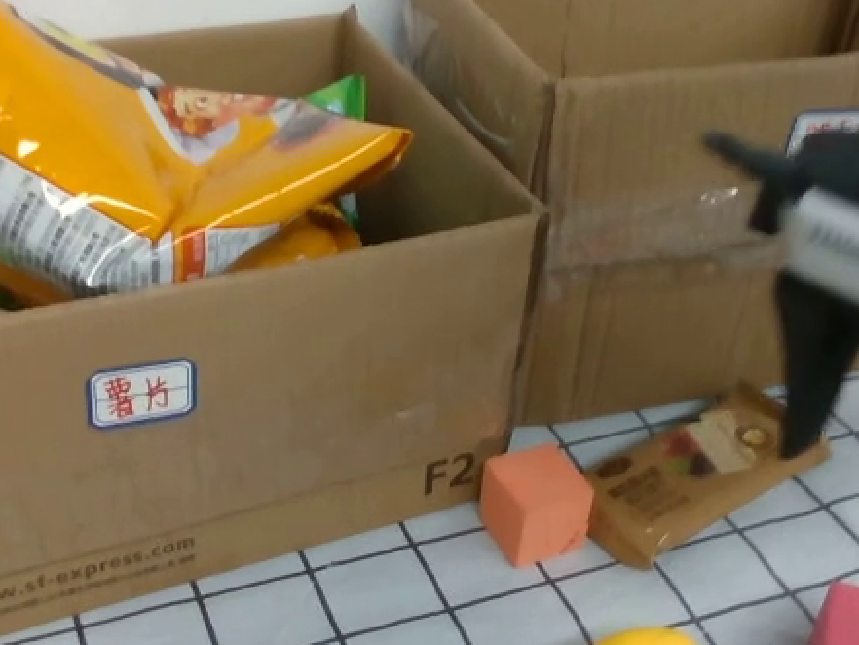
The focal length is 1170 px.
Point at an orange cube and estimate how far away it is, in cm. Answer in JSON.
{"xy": [536, 503], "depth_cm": 50.6}
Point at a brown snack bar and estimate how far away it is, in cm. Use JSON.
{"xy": [698, 474], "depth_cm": 55.1}
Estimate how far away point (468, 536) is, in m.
0.53
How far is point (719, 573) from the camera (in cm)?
52.5
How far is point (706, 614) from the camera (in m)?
0.51
